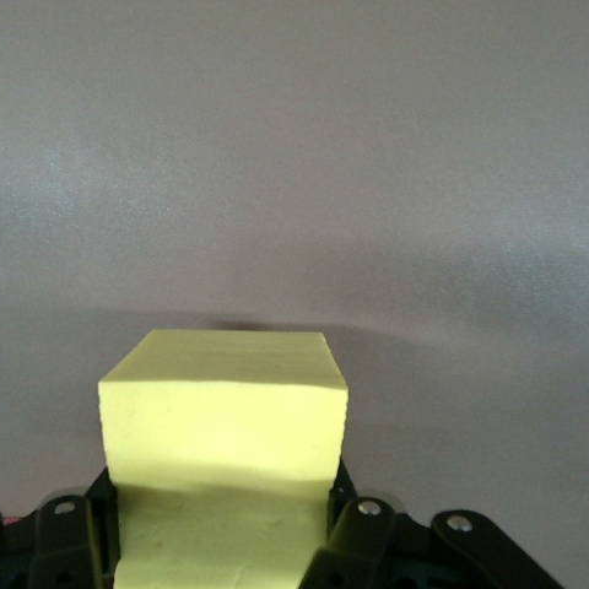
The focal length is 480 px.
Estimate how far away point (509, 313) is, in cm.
21.4
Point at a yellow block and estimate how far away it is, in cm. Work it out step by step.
Position in the image: (223, 422)
Edge pixels: (107, 459), (338, 459)
Span in the image = 338 - 107 = 231 px
Actual span ≈ 6.0 cm
Depth = focal length * actual span / span in the image = 480 * 6.0 / 231 = 12.5 cm
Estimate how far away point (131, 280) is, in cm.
22.1
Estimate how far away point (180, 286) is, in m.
0.22
